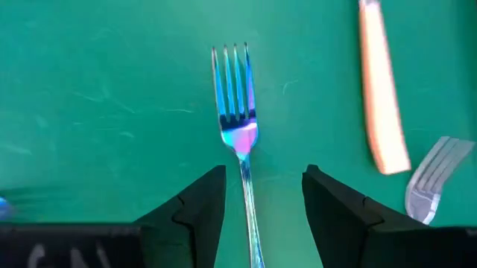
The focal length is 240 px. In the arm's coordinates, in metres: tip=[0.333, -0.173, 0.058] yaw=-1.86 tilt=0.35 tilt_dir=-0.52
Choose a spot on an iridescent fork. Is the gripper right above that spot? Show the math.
Iridescent fork: at (239, 134)
Where the gripper would land: (249, 161)
Gap right in the picture ≈ -0.006 m
Gap up in the picture ≈ 0.018 m
Picture right, in the arm's axes = (cos(yaw), sin(yaw)) = (cos(-1.86), sin(-1.86)) = (-0.285, -0.958)
Picture up, in the arm's axes = (-sin(yaw), cos(yaw)) = (0.958, -0.285)
Move = gap right × picture right + gap up × picture up = -0.006 × (-0.285, -0.958) + 0.018 × (0.958, -0.285) = (0.019, 0.001) m
New position = tip + move = (0.333, -0.173) + (0.019, 0.001) = (0.352, -0.172) m
Distance to move = √(0.019² + 0.001²) = 0.019 m
Lined up (within 0.02 m)? 0.019 < 0.02, so yes
